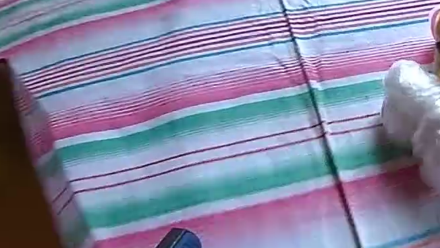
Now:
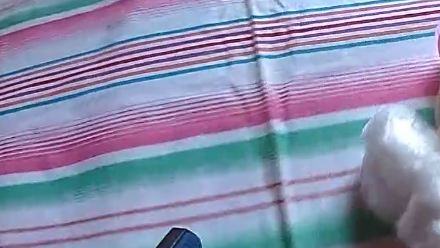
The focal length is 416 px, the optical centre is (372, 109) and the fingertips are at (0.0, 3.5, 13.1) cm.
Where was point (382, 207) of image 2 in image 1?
[399, 130]
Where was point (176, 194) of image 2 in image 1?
[237, 135]
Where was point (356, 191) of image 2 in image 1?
[379, 126]
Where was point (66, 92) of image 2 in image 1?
[133, 69]
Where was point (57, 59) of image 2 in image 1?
[121, 44]
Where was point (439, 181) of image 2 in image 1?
out of view
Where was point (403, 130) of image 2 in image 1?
[411, 74]
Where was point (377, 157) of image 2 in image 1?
[393, 93]
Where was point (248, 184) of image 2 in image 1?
[296, 125]
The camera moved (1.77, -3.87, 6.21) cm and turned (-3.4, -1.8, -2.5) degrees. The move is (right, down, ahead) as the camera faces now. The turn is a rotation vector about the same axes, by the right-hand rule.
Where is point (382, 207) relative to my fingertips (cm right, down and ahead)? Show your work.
In image 1: (399, 130)
Lens distortion: small
Corrected for the turn = (399, 130) rotated by (3.4, 1.8, 2.5) degrees = (412, 107)
Disparity in y = 107 - 207 = -100 px
Pixels from centre = 107 - 109 = -2 px
Depth = (focal length * move down - pixels from centre * move ahead) / disparity = (416 * (-3.87) - (-2) * 6.21) / (-100) = (-1609.92 - (-12.42)) / (-100) = -1597.5 / (-100) = 16.0 cm
Right of the camera = (x - centre x) * depth / focal length = (382 - 372) * 16.0 / 416 = 0.4 cm
Down from the camera = (y - centre y) * depth / focal length = (207 - 109) * 16.0 / 416 = 3.8 cm
Offset = (right, down, depth) - fingertips = (0.4, 3.8, 16.0) - (0.0, 3.5, 13.1) = (0.4, 0.3, 2.9) cm
Is that point where the fingertips would close? no
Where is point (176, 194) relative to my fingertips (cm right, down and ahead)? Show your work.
In image 1: (237, 135)
Lens distortion: too large to triangulate
Depth by eye ≈ 16.4 cm
Right of the camera ≈ -8.5 cm
Down from the camera ≈ 3.7 cm
Offset = (right, down, depth) - fingertips = (-8.5, 3.7, 16.4) - (0.0, 3.5, 13.1) = (-8.5, 0.2, 3.3) cm
Is that point where the fingertips would close? no
